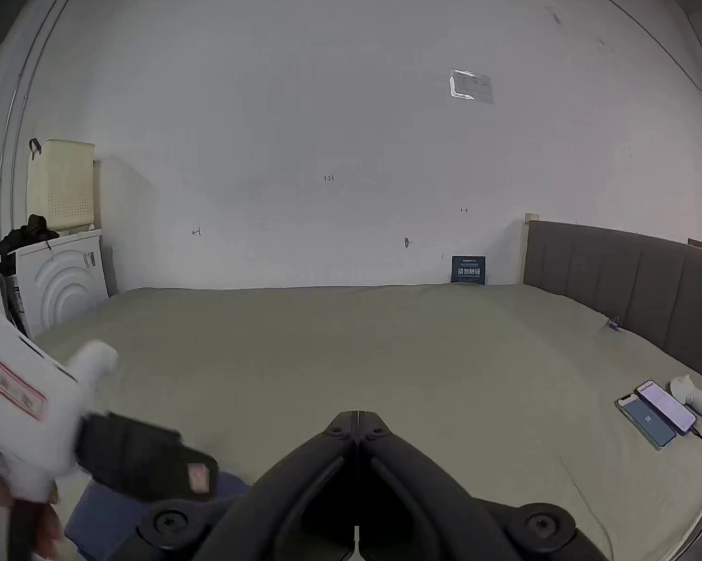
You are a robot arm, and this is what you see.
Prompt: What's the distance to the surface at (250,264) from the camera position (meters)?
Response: It's 1.190m away.

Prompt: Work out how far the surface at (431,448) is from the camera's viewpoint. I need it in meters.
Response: Looks like 0.301m.

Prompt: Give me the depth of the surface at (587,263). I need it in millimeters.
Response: Looks like 696mm.

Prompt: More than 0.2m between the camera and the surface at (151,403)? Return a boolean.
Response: true

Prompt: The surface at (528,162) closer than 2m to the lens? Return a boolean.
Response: true

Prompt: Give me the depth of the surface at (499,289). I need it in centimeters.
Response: Somewhere near 103.5cm.

